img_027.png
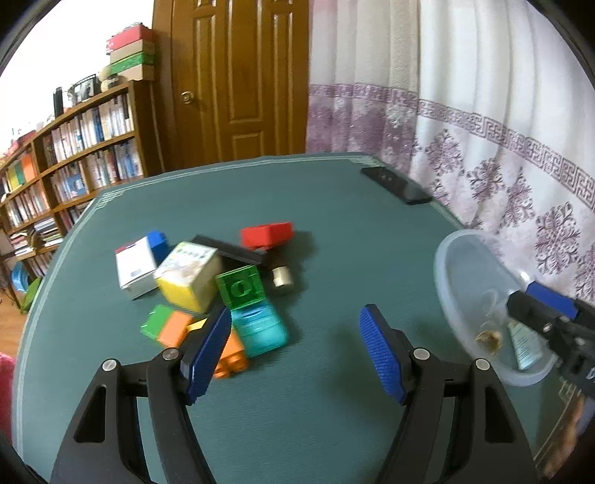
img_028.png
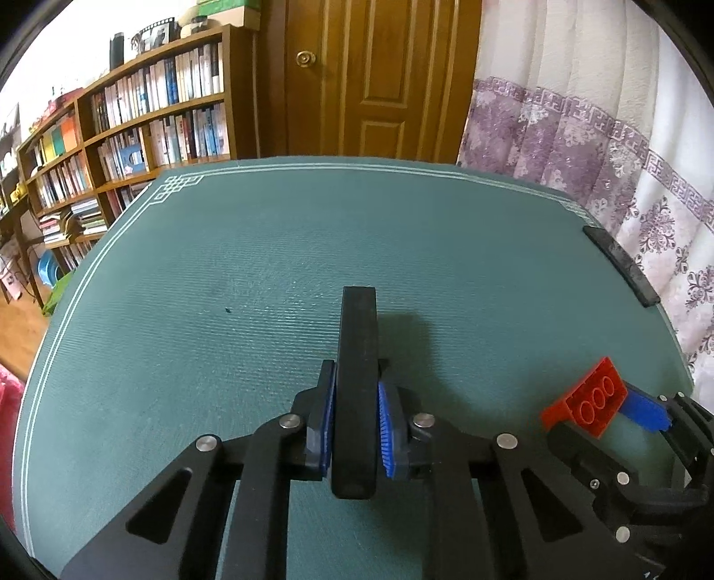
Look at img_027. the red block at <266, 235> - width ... 2.6 cm.
